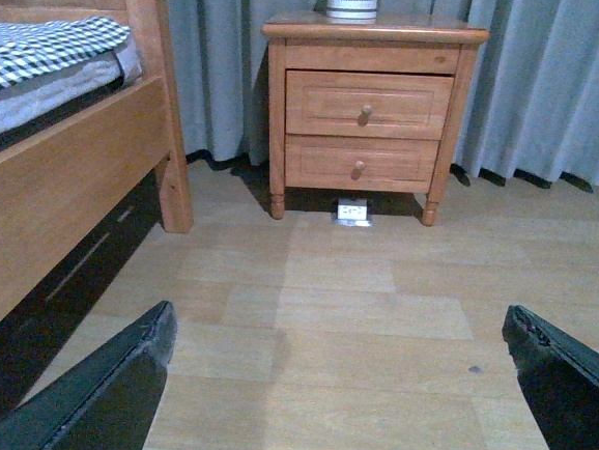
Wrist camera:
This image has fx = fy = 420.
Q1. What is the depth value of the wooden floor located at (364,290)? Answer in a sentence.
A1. Its depth is about 89.2cm.

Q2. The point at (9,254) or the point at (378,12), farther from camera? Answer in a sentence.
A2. The farther one is the point at (378,12).

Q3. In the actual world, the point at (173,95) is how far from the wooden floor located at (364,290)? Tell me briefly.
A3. Roughly 57.5cm.

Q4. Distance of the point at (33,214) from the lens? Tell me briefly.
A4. Estimated at 50.1cm.

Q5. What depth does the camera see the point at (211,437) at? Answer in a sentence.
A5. That's 59.2cm.

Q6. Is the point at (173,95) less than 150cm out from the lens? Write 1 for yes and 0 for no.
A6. 1

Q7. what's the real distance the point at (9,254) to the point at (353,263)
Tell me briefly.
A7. Estimated: 68.8cm.

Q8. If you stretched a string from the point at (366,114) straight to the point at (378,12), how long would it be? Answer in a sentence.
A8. It's about 30.4cm.

